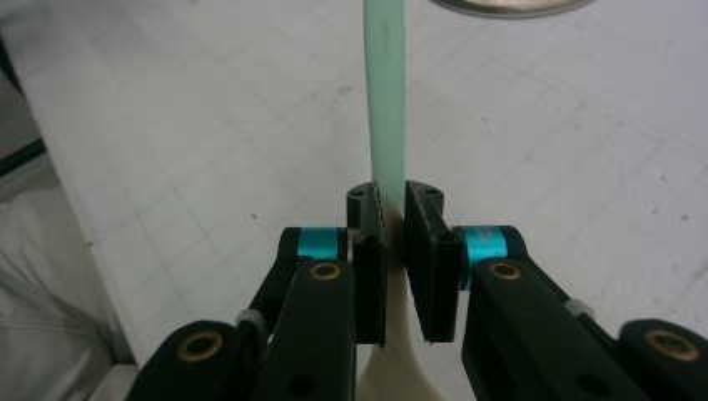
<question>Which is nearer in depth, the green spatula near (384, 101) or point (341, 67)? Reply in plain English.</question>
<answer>Of the green spatula near (384, 101) and point (341, 67), the shallower in depth is the green spatula near (384, 101).</answer>
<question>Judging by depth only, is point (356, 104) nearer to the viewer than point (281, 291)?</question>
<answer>no</answer>
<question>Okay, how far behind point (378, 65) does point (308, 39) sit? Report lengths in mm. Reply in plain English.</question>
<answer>The distance from the camera to point (308, 39) exceeds that to point (378, 65) by 150 mm.</answer>
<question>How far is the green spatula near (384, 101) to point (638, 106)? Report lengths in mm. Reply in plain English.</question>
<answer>A straight line from the green spatula near (384, 101) to point (638, 106) would be 161 mm long.</answer>
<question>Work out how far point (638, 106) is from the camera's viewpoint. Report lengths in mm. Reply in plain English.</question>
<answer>The distance from the camera to point (638, 106) is 185 mm.</answer>
